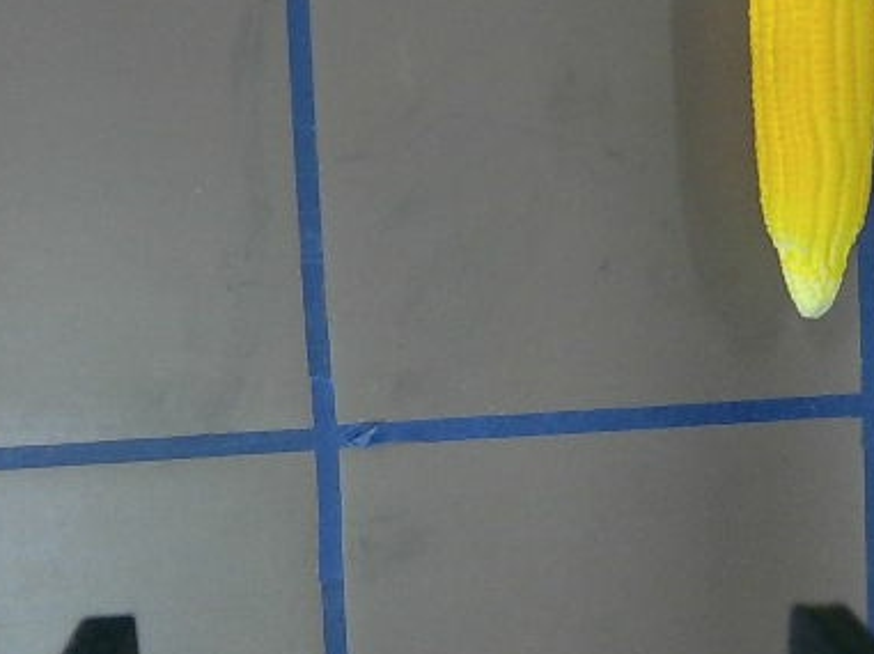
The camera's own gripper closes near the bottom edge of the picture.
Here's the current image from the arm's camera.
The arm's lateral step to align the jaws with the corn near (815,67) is 15.3 cm to the right.
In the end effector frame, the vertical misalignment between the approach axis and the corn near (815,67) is 10.2 cm up.
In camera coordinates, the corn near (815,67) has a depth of 40.7 cm.
